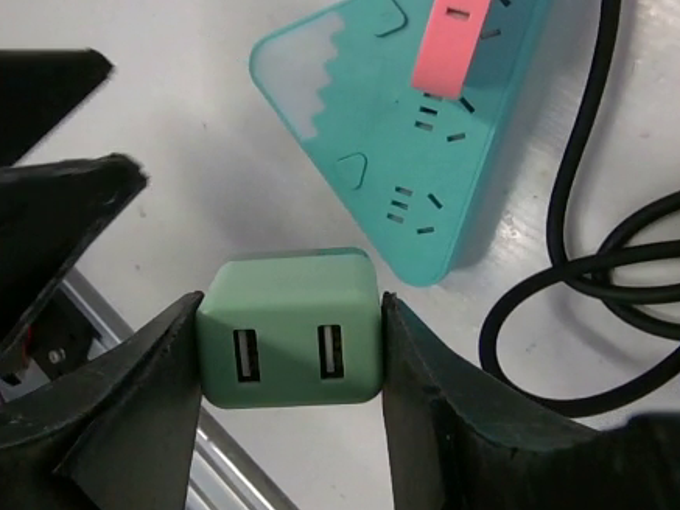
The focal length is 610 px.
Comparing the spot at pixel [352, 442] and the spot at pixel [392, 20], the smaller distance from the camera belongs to the spot at pixel [392, 20].
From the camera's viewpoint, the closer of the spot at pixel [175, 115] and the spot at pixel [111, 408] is the spot at pixel [111, 408].
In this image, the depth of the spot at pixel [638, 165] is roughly 245 millimetres.
